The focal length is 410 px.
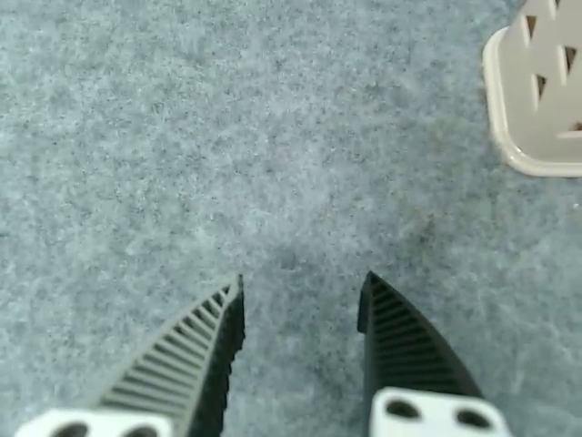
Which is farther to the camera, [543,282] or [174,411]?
[543,282]

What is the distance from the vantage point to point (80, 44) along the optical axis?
17.4 centimetres

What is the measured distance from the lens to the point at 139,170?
15.9 centimetres

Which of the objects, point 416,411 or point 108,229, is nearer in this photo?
point 416,411

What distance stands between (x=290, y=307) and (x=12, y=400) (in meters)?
0.103

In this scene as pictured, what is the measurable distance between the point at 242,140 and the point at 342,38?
0.060 meters

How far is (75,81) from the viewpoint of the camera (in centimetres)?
16.9

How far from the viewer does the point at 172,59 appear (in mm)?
170

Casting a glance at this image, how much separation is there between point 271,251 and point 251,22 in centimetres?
9.8

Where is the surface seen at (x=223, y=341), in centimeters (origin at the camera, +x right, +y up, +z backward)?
(-1.6, -3.0, -10.3)

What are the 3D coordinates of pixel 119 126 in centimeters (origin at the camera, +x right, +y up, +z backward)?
(-6.7, 3.8, -16.4)

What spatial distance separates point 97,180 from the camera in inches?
6.26

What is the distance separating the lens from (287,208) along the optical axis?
0.154 metres

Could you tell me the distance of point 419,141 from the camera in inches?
6.23

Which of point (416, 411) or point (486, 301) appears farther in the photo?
point (486, 301)

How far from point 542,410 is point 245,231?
0.118 metres

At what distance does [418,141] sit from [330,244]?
0.053 meters

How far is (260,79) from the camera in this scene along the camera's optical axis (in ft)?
0.547

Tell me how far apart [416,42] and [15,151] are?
0.547 ft

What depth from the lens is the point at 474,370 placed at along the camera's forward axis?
138mm

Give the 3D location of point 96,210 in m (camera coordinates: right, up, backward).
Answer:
(-0.073, 0.005, -0.156)
